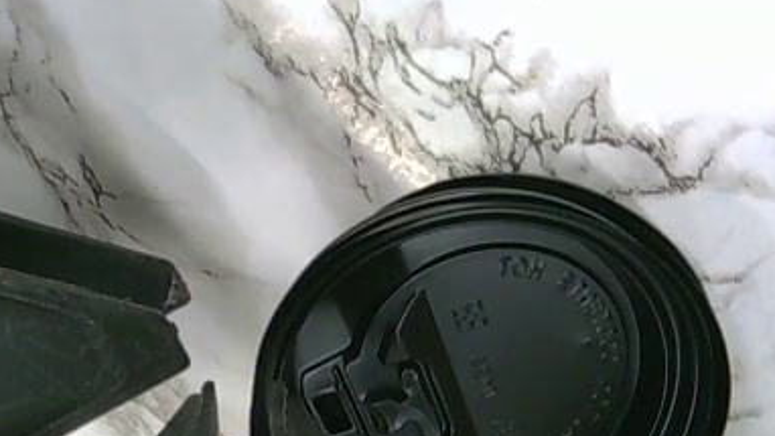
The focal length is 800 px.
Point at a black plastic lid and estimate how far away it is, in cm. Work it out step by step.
Pixel: (504, 349)
Edges: (260, 359), (725, 359)
Apparent span = 725 - 260 = 465 px
Real span ≈ 10.2 cm
Depth = focal length * real span / apparent span = 800 * 10.2 / 465 = 17.5 cm
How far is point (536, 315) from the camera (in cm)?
17.3
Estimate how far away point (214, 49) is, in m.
0.22
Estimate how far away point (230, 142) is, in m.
0.22
